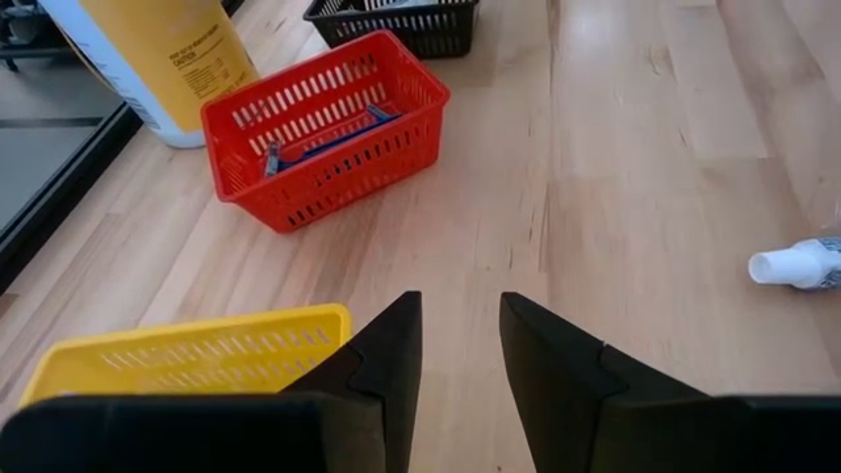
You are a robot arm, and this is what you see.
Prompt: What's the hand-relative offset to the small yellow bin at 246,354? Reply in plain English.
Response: 0.096 meters to the left, 0.066 meters down and 0.077 meters forward in the gripper frame.

